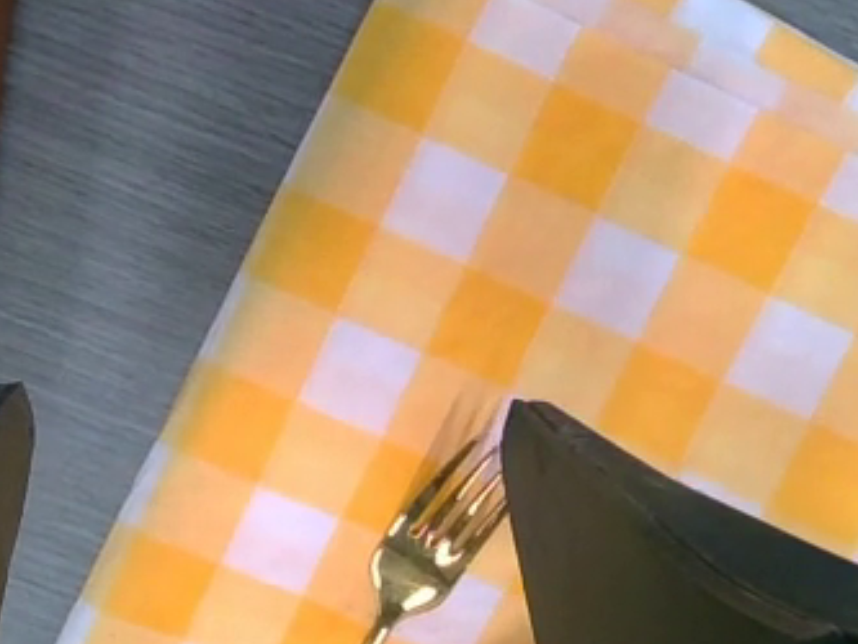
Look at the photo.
Q: What's the sideways correction so the jaws line up with the fork at (426, 547)? Report lengths in centimeters.
A: Estimate: 4.3 cm right.
Q: How far must I push the gripper forward so the fingertips line up with the fork at (426, 547)? Report lengths in centimeters.
A: Still 4.4 cm.
